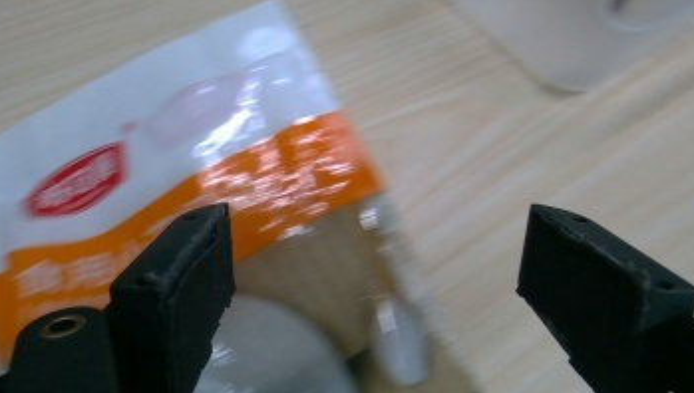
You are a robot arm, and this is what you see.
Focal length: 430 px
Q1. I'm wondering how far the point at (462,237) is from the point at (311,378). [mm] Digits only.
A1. 94

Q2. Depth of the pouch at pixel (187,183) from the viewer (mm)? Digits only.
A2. 160

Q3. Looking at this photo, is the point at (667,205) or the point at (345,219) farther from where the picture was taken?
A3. point at (667,205)

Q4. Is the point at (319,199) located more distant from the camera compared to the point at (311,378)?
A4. Yes.

